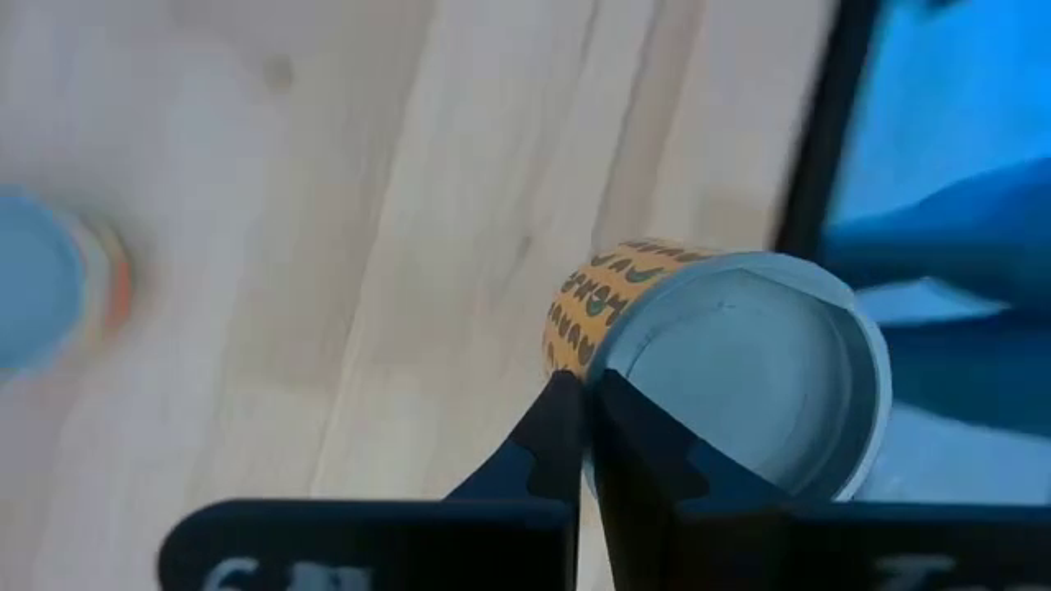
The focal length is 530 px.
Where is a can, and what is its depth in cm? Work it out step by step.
Pixel: (734, 334)
Edges: (581, 267), (886, 421)
Apparent size = sqrt((886 - 581)**2 + (421 - 267)**2) = 342 px
True size ~ 8.0 cm
Depth = focal length * true size / apparent size = 530 * 8.0 / 342 = 12.4 cm
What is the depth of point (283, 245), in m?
0.22
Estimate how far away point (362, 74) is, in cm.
21.7
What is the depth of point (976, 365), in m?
0.30
